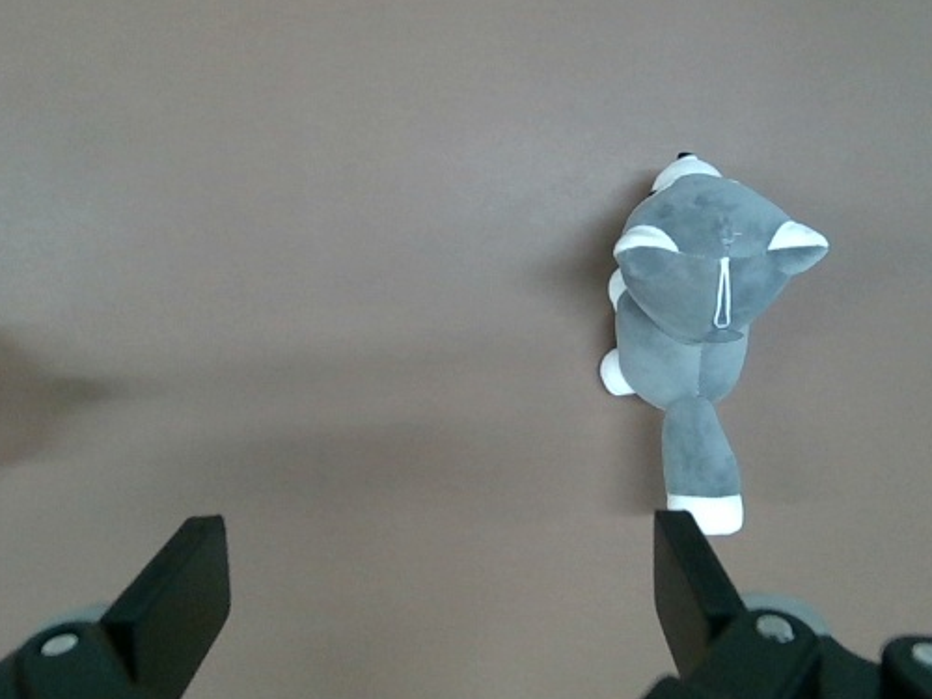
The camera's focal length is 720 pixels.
Question: How big is the gap between the gripper tips and the toy located at column 705, row 252?
Answer: 34.4cm

